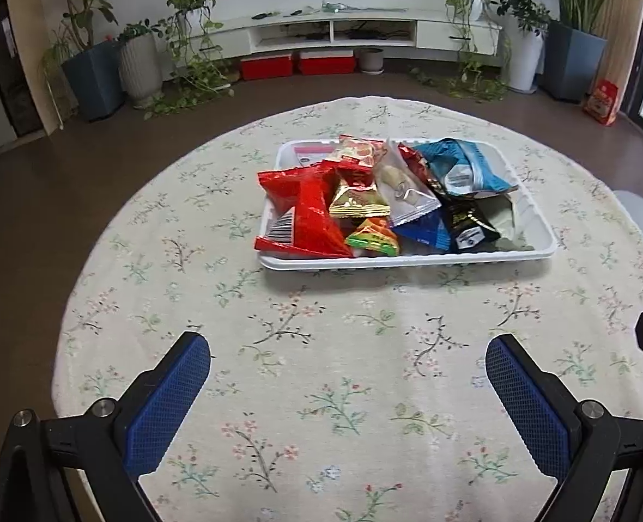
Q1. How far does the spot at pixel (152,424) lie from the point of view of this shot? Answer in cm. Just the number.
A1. 7.3

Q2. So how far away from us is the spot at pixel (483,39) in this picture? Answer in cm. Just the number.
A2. 149.9

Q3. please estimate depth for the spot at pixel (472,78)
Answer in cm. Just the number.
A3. 164.9

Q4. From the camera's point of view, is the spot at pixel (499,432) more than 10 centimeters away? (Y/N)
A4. Y

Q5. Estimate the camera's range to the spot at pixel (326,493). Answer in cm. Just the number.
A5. 17.9

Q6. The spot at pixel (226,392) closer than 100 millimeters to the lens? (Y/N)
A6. N

